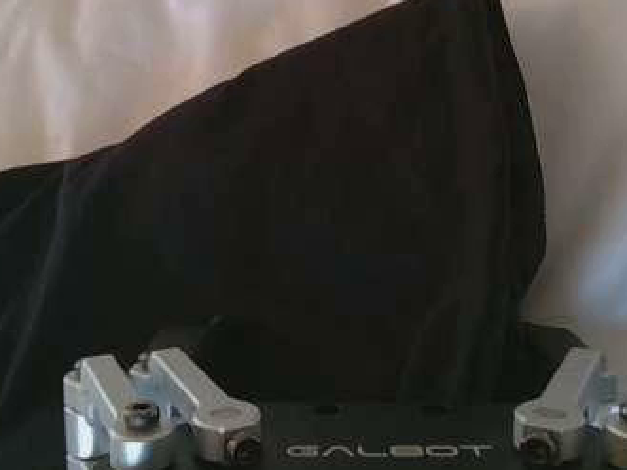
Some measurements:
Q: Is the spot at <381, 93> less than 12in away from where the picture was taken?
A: yes
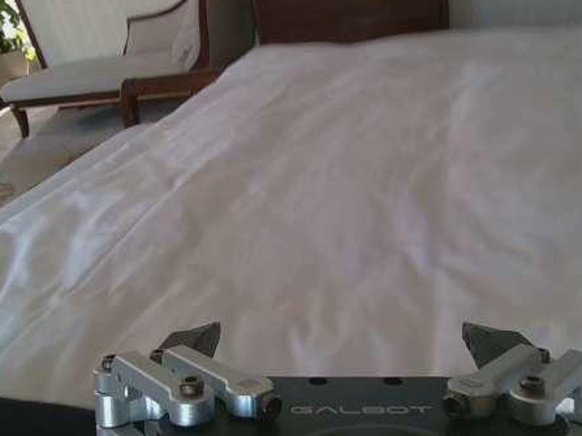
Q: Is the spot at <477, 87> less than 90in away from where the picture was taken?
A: yes
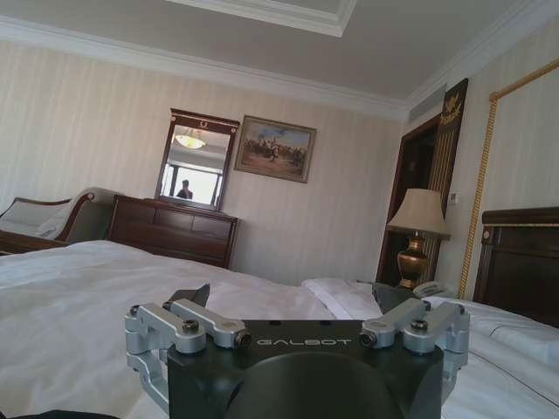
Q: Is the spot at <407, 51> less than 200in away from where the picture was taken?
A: yes
